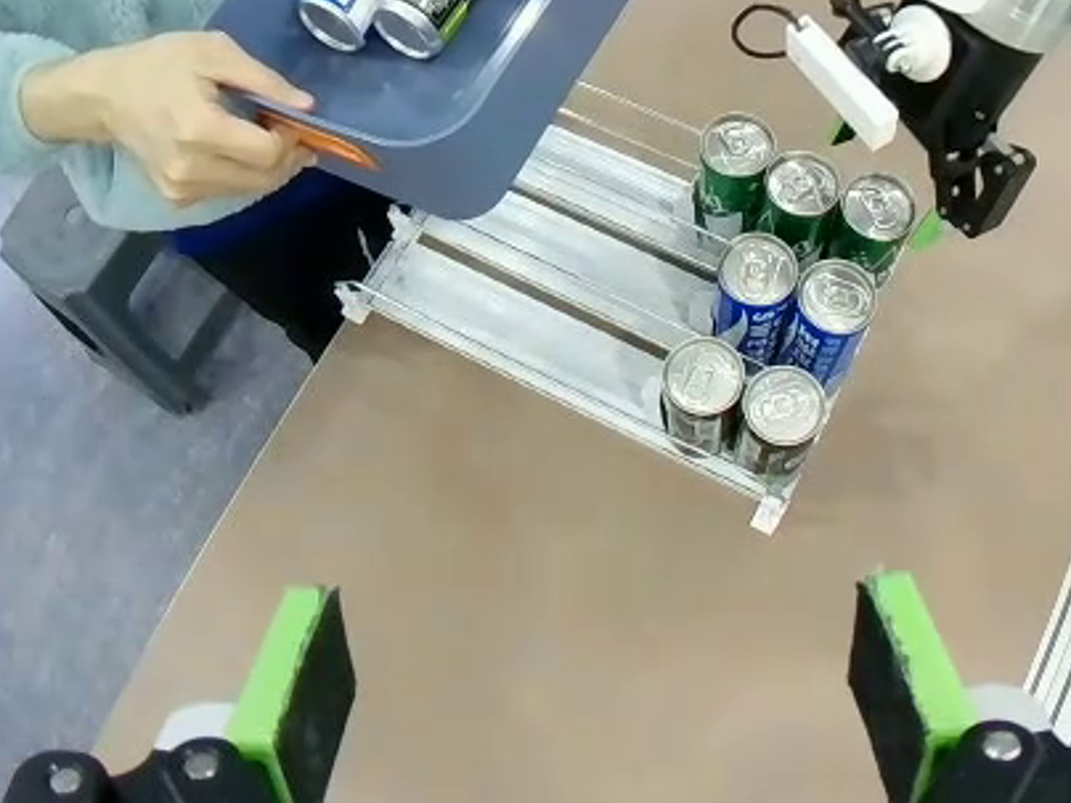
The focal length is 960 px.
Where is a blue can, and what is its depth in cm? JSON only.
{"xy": [839, 292], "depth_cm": 58.5}
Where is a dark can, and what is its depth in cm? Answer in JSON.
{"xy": [801, 186], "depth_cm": 62.0}
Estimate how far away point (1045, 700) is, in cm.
72.1
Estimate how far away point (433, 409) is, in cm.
72.3
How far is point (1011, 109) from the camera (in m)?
0.798
